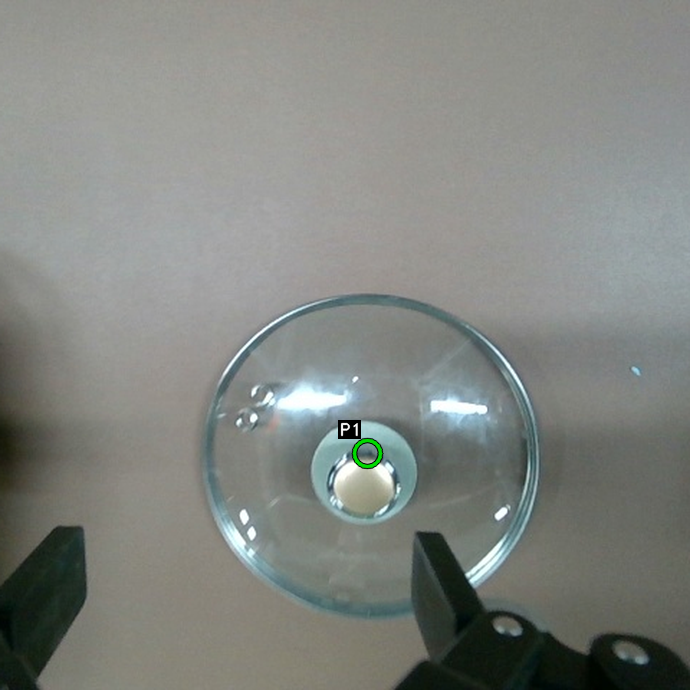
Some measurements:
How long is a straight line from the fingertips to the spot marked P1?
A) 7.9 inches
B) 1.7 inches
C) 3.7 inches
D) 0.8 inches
A
